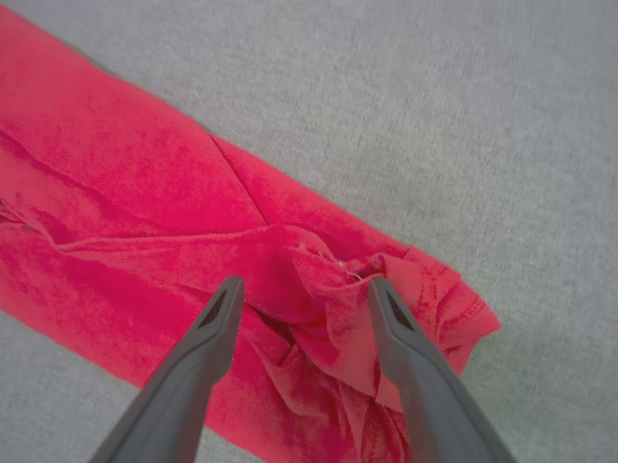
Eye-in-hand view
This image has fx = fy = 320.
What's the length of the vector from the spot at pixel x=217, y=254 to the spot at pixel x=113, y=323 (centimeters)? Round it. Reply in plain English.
The straight-line distance between the spot at pixel x=217, y=254 and the spot at pixel x=113, y=323 is 6 cm.
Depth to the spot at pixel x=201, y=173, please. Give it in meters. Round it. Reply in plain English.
The spot at pixel x=201, y=173 lies at roughly 0.15 m from the camera.
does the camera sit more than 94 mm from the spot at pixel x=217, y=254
Yes
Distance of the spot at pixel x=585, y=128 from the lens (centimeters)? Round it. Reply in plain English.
From the viewpoint of this photo, the spot at pixel x=585, y=128 is 17 cm away.
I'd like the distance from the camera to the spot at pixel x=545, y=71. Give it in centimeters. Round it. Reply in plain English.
Seen from the camera, the spot at pixel x=545, y=71 lies at a depth of 18 cm.
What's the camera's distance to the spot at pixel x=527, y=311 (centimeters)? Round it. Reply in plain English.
From where the picture was taken, the spot at pixel x=527, y=311 is about 15 cm away.
